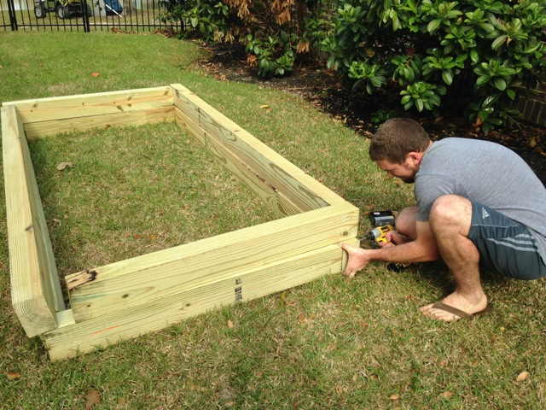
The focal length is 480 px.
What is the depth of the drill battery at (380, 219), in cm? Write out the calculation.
Edge pixels: (369, 219), (395, 217)
Actual size: about 18.8 cm
Size in pixels = sqrt((395 - 369)^2 + (219 - 217)^2) = 26 px
Depth = focal length * actual size / size in pixels = 480 * 18.8 / 26 = 347.1 cm
